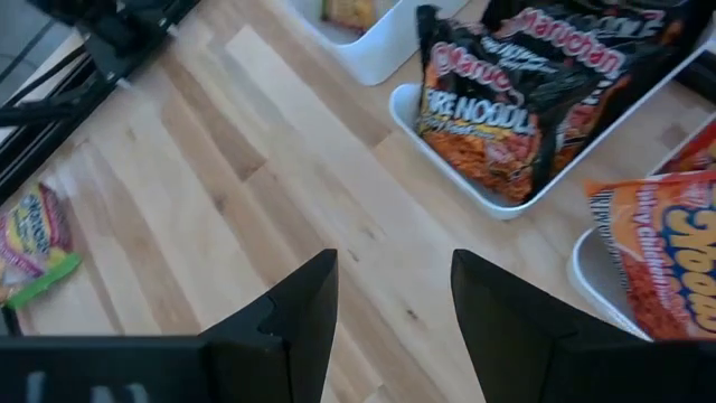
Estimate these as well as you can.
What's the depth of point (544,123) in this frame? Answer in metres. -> 0.235 m.
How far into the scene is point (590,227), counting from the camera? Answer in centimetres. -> 30.2 cm.
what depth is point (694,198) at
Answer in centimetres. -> 19.2 cm.
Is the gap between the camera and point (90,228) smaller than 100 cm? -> Yep.
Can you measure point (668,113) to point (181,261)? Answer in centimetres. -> 50.6 cm.
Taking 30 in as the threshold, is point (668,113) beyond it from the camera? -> Nope.
